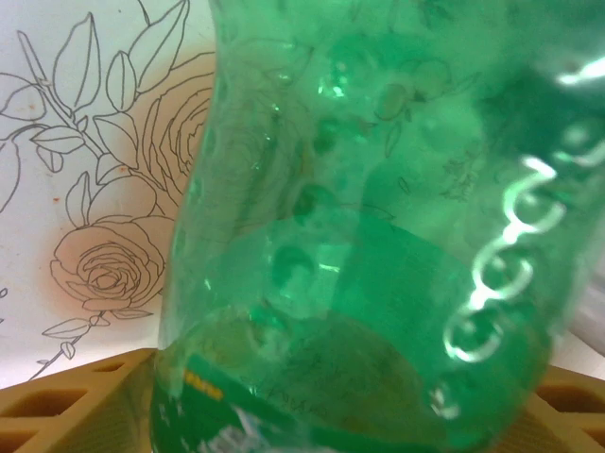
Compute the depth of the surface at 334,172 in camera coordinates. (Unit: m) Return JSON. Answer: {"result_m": 0.08}
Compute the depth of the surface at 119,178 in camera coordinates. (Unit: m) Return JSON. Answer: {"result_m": 0.08}
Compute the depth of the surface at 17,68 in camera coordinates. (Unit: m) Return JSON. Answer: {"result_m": 0.07}
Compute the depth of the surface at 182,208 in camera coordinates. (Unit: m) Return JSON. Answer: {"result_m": 0.09}
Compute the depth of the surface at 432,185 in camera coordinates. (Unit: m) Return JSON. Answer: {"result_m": 0.09}
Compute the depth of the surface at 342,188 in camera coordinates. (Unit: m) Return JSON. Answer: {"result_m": 0.09}
